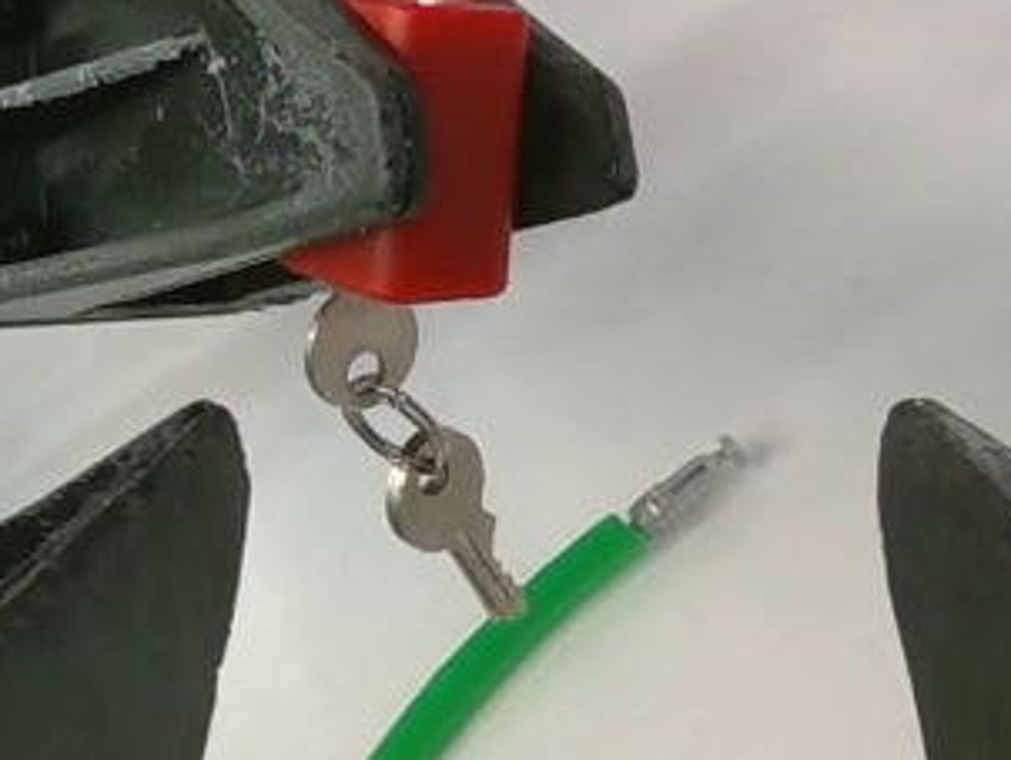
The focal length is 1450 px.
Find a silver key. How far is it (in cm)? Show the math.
Pixel: (366, 336)
Endpoints: (305, 342), (409, 367)
Span in the image = √((409 − 305)² + (367 − 342)²) = 107 px
Physical span ≈ 1.2 cm
Depth = focal length × physical span / span in the image = 1450 × 1.2 / 107 = 16.3 cm
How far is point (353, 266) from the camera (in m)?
0.146
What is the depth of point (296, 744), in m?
0.374
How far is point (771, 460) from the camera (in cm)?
37.3
